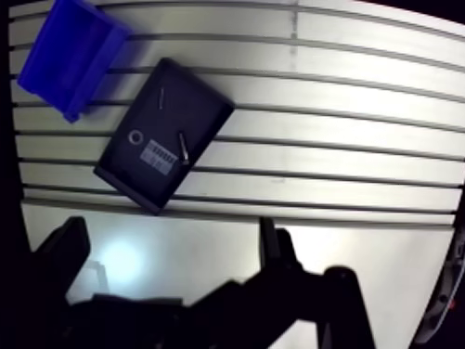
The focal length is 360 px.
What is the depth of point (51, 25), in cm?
41.2
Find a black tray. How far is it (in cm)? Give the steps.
Position in the image: (176, 107)
Endpoints: (120, 192), (200, 81)
Apparent size = sqrt((200 - 120)^2 + (192 - 81)^2) = 137 px
Real size ≈ 20.8 cm
Depth = focal length * real size / apparent size = 360 * 20.8 / 137 = 54.7 cm
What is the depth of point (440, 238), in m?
0.56
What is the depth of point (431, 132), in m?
0.51
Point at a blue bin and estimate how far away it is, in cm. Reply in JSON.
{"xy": [81, 36], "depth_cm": 47.6}
